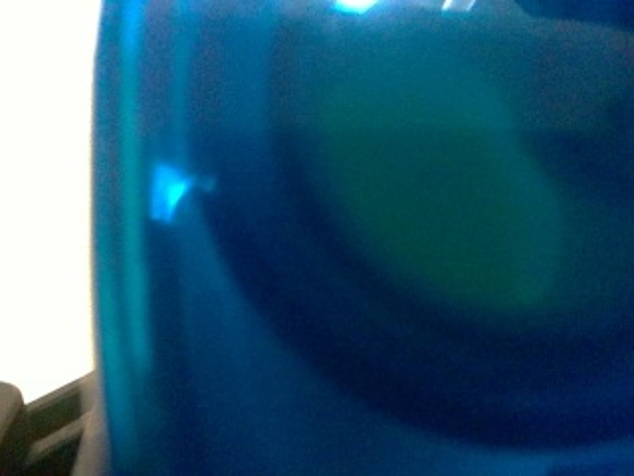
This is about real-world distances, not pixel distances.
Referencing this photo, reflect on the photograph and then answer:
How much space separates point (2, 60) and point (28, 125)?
4.3cm

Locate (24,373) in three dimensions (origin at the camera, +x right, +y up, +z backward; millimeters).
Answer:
(-121, -56, -171)

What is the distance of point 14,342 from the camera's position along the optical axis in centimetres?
17.4

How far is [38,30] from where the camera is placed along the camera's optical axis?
8.56 inches

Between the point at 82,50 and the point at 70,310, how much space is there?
0.134 metres

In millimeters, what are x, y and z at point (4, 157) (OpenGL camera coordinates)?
(-149, 38, -197)

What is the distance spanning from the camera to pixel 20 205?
19.1 cm

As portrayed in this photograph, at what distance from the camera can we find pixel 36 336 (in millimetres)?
175

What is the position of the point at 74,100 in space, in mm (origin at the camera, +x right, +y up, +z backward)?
(-121, 69, -207)

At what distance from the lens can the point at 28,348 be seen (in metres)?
0.174

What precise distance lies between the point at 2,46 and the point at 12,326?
147mm

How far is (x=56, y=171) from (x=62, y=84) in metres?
0.048

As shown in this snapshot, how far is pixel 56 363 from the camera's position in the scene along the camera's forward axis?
172mm

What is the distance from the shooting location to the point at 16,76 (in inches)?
8.25

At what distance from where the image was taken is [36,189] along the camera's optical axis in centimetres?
19.3

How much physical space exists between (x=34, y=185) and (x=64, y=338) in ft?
0.243

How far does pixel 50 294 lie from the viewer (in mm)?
180
